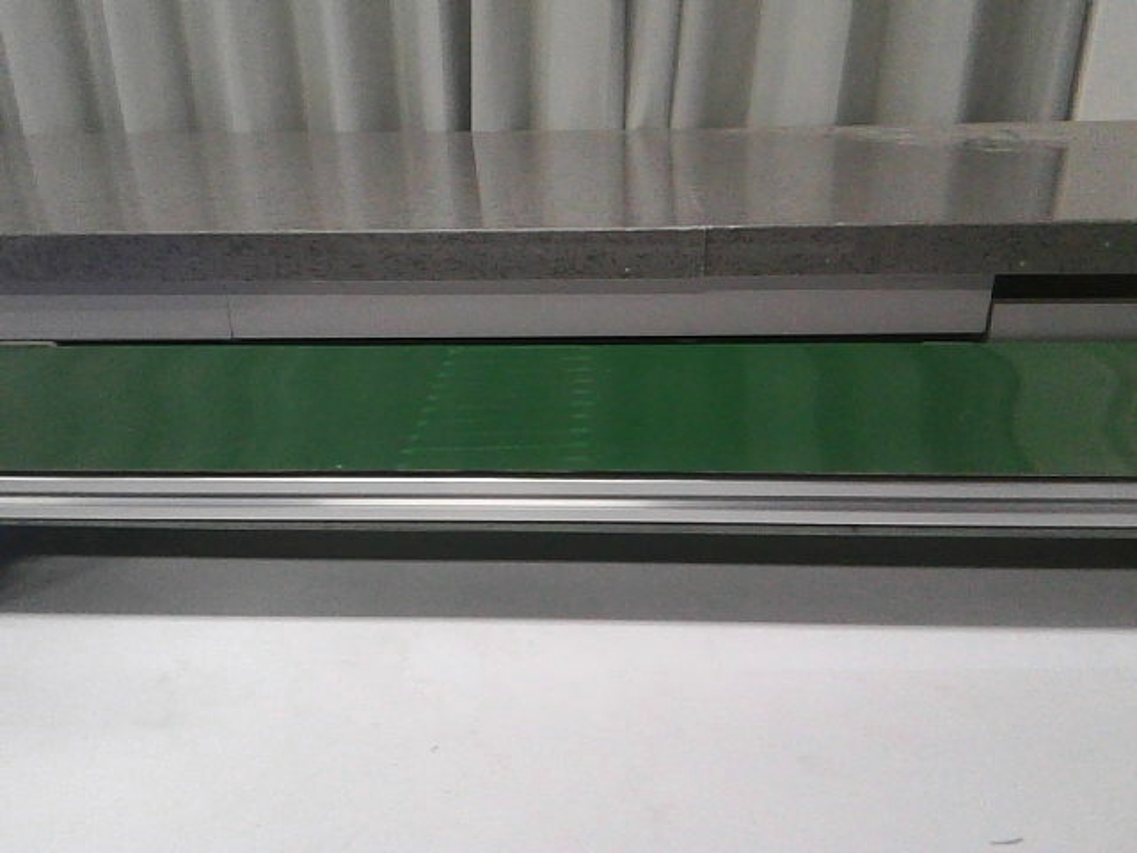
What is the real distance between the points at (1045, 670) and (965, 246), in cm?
38.7
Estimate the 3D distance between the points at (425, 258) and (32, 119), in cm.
95.9
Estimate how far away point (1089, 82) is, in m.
1.171
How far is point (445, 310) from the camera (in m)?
0.692
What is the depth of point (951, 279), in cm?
66.9
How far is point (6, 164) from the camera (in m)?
1.348
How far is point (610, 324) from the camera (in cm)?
69.4
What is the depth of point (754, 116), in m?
1.249
